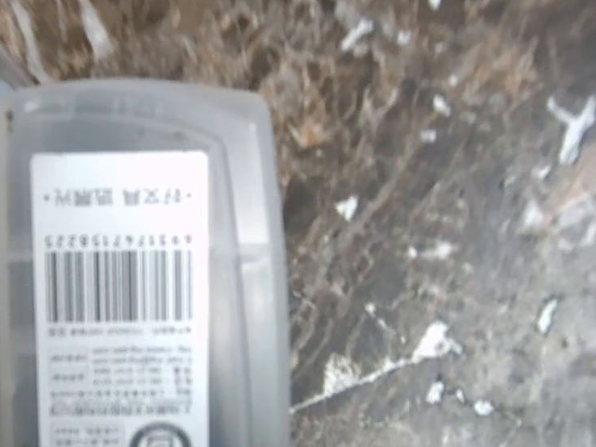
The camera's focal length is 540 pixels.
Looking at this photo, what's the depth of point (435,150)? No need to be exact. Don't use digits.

fourteen centimetres

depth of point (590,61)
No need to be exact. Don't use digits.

fifteen centimetres

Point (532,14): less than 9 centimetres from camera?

no

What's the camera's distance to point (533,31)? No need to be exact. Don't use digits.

fifteen centimetres

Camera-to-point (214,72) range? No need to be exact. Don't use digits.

thirteen centimetres

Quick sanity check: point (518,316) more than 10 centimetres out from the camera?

yes

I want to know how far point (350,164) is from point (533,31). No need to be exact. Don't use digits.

five centimetres

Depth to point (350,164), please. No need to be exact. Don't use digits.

fourteen centimetres

